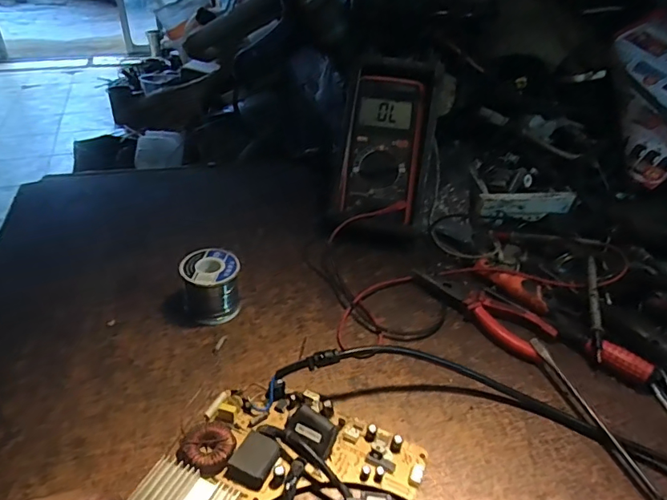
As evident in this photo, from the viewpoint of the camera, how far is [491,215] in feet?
2.058

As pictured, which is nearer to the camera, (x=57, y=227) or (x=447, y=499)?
(x=447, y=499)

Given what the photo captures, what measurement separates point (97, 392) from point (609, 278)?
49.8 centimetres

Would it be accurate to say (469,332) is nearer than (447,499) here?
No

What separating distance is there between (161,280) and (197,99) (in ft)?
5.919

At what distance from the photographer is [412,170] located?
57.6 centimetres

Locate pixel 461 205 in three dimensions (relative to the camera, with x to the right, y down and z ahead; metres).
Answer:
(0.164, -0.057, 0.623)

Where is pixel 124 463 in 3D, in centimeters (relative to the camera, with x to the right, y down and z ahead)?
(-14.5, 14.8, 33.6)

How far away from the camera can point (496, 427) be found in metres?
0.388

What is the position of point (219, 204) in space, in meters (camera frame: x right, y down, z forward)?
(-0.147, -0.058, 0.624)

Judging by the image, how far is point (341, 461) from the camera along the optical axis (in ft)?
1.137

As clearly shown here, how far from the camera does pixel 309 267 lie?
53.0 centimetres

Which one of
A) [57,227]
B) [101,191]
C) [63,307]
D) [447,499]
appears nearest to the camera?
[447,499]

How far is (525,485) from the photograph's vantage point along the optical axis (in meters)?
0.349

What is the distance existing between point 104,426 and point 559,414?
355 millimetres

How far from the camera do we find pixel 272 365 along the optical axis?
0.418m

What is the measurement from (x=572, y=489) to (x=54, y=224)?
1.865 feet

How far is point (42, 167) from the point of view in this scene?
2416 millimetres

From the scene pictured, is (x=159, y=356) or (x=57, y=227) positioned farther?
(x=57, y=227)

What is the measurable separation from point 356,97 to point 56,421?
0.441 m

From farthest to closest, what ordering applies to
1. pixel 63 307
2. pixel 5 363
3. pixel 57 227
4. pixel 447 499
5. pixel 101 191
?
pixel 101 191 → pixel 57 227 → pixel 63 307 → pixel 5 363 → pixel 447 499

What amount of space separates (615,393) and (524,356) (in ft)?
0.270

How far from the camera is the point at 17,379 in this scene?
1.256 ft
